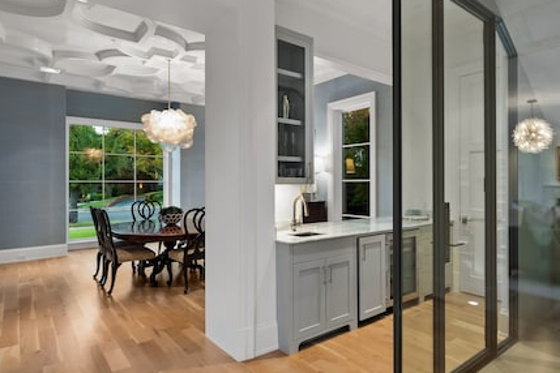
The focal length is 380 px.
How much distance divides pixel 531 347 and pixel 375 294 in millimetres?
1864

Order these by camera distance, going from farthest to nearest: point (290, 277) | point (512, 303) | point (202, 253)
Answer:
1. point (202, 253)
2. point (290, 277)
3. point (512, 303)

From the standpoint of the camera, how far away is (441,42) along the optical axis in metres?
1.80

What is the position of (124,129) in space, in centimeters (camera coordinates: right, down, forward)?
(-293, -109, 781)

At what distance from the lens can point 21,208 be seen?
6630mm

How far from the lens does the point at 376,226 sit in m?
3.57

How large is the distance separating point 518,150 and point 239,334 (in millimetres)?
2124

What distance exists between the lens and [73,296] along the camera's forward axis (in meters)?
4.52

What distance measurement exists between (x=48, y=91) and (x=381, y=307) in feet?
20.9

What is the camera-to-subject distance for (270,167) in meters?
2.84

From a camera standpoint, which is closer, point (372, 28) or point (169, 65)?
point (372, 28)

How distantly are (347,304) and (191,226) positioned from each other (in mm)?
2812

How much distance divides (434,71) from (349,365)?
1.96m

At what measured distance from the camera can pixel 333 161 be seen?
6.24 m

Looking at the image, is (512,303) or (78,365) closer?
(512,303)

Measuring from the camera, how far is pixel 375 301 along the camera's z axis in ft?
10.8

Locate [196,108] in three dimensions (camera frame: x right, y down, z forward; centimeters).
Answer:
(-169, -161, 824)

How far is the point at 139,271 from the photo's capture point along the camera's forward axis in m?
5.49

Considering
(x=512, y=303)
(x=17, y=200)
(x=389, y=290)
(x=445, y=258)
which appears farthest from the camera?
(x=17, y=200)

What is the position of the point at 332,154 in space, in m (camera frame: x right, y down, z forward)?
(0.88, -0.53, 6.25)

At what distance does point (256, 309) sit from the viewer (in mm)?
2754

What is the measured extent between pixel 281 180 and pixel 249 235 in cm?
65

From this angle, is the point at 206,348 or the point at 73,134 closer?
the point at 206,348
